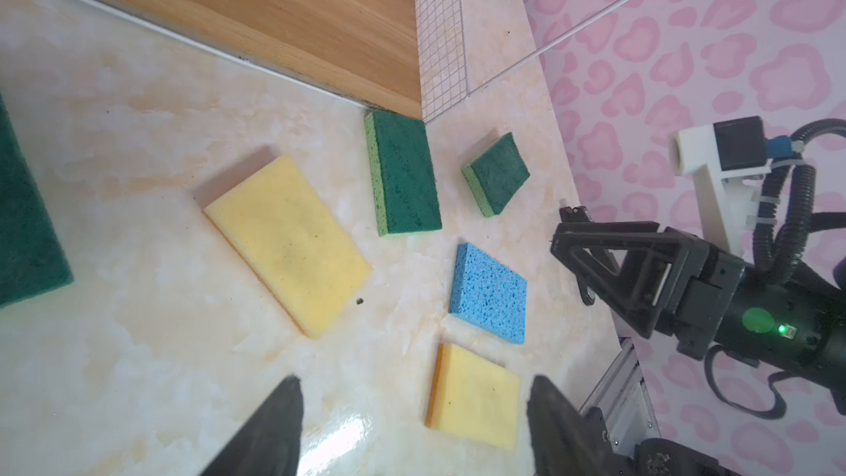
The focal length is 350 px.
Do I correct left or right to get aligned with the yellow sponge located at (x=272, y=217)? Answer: left
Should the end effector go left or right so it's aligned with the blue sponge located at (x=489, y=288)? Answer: right
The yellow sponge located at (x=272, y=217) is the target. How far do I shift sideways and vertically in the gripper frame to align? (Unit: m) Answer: left: 0.097 m; down: 0.036 m
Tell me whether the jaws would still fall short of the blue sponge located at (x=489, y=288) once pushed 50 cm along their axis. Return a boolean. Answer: false
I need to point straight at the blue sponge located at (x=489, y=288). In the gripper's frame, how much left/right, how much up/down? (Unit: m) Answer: right: 0.094 m; down: 0.183 m
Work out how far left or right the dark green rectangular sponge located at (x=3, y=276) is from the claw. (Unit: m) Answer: left: 0.187 m
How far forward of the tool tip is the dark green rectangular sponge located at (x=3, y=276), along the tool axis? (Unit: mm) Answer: ~69 mm
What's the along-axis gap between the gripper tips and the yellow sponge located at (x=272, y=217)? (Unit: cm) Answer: ~15.6 cm
